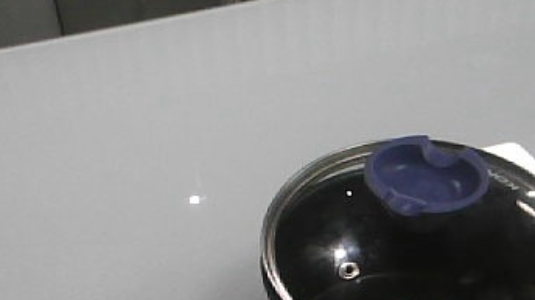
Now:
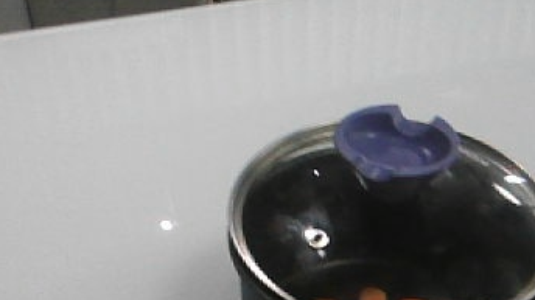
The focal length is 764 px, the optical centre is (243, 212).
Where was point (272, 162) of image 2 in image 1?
[305, 186]
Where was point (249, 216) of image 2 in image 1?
[281, 242]
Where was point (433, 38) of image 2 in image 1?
[461, 31]
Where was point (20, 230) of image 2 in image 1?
[60, 246]
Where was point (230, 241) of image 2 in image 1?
[262, 266]
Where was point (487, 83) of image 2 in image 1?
[516, 79]
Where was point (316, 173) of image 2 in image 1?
[349, 194]
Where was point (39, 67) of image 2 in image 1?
[71, 74]
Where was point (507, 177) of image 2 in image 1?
out of view
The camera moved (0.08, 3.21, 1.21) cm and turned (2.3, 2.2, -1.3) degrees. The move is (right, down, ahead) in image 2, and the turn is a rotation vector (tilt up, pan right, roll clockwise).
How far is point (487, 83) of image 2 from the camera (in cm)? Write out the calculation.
In image 1: (516, 79)
Lens distortion: small
With the camera's turn undone = (516, 79) rotated by (-2.3, -2.2, 1.3) degrees = (484, 118)
Disparity in y = 118 - 83 = 35 px
Pixels from centre = 118 - 212 = -94 px
Depth = (focal length * move down - pixels from centre * move ahead) / disparity = (764 * 3.21 - (-94) * 1.21) / 35 = (2452.44 - (-113.74)) / 35 = 2566.18 / 35 = 73.3 cm
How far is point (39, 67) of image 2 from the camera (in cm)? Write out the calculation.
In image 1: (71, 74)
Lens distortion: small
With the camera's turn undone = (71, 74) rotated by (-2.3, -2.2, 1.3) degrees = (44, 100)
Disparity in y = 100 - 67 = 33 px
Pixels from centre = 100 - 212 = -112 px
Depth = (focal length * move down - pixels from centre * move ahead) / disparity = (764 * 3.21 - (-112) * 1.21) / 33 = (2452.44 - (-135.52)) / 33 = 2587.96 / 33 = 78.4 cm
